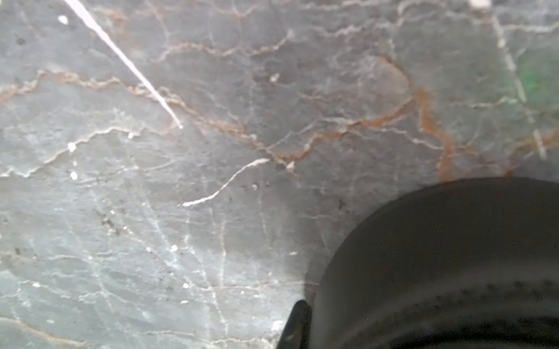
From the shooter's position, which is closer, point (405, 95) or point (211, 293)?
point (405, 95)

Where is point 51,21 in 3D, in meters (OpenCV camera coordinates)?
(-0.057, -0.037, 0.089)

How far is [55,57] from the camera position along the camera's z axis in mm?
94

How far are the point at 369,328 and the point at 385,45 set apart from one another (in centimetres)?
5.4

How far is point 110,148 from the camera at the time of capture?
0.10 metres

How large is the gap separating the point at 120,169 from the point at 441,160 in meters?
0.09

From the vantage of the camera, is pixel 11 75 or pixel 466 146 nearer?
pixel 466 146

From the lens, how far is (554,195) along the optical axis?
58mm

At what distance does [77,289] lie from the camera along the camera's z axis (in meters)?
0.14

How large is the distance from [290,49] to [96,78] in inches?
2.15

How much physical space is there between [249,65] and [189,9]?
1.8 centimetres

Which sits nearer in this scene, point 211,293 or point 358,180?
point 358,180

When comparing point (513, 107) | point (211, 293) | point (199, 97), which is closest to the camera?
point (513, 107)

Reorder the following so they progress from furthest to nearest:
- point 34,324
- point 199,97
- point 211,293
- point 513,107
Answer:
point 34,324, point 211,293, point 199,97, point 513,107

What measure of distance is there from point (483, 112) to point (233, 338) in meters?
0.10

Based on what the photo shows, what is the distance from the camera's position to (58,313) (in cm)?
14.8

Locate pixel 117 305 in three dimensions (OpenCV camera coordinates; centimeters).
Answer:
(-5.7, 4.4, 13.3)

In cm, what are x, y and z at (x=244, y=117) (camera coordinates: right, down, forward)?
(-0.8, -1.4, 8.1)

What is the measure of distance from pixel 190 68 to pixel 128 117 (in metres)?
0.03

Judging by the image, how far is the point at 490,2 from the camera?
2.04 inches

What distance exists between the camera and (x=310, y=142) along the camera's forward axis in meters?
0.08

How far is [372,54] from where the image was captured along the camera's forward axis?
64 millimetres

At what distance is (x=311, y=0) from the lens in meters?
0.06
